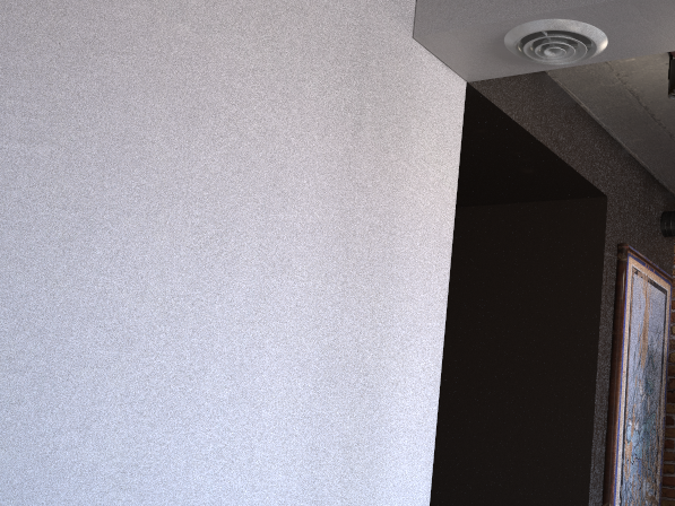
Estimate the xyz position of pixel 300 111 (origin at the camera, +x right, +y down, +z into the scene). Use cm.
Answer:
(-11, -40, 287)

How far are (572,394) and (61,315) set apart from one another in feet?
10.5

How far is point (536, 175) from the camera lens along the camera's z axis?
4.72 m

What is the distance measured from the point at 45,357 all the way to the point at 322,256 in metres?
1.03

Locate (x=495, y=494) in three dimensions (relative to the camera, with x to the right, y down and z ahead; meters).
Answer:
(0.78, 1.19, 4.87)

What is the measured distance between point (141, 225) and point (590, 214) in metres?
3.11

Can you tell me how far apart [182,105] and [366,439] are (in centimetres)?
122

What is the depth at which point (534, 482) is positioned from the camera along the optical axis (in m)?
4.77

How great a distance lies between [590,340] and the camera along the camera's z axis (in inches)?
188

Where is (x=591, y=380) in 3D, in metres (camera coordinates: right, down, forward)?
(1.21, 0.61, 4.74)

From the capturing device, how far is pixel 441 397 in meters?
5.17

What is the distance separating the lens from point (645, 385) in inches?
202

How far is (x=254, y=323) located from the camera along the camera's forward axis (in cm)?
267

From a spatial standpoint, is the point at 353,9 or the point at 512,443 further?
the point at 512,443

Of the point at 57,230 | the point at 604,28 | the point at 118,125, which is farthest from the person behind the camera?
the point at 604,28

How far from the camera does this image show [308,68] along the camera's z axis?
115 inches

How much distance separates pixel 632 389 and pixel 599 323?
46 centimetres

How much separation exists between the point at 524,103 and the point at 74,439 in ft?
8.52

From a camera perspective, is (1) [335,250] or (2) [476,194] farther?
(2) [476,194]

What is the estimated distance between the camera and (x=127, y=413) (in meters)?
2.28

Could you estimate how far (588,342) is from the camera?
4.79 m

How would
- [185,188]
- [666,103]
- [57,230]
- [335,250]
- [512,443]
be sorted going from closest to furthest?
1. [57,230]
2. [185,188]
3. [335,250]
4. [666,103]
5. [512,443]

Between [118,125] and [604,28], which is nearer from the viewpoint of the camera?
[118,125]
